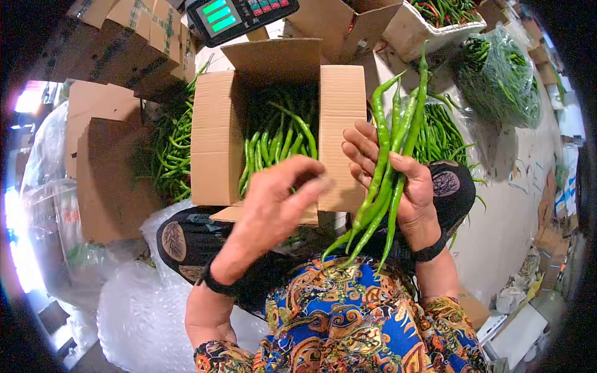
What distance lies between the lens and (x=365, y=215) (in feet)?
0.773

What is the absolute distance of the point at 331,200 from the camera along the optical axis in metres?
0.351

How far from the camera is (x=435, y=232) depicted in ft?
0.766

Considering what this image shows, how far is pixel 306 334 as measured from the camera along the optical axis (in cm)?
22.1

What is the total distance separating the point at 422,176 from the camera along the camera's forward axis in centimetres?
20.2

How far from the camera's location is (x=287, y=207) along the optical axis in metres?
0.195

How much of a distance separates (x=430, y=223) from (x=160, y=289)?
84.5cm

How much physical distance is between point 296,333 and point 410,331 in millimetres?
166

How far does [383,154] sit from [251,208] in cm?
16.7

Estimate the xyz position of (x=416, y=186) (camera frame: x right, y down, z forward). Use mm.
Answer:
(148, -4, 209)

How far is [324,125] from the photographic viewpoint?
333 mm

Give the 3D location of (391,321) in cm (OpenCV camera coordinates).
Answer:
(13.1, 18.9, 20.0)

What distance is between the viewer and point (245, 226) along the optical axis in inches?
7.39

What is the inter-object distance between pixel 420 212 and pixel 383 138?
11.7cm

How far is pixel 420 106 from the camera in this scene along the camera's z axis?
0.642 ft

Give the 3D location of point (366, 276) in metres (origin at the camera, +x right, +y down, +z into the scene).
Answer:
(0.130, 0.168, 0.324)
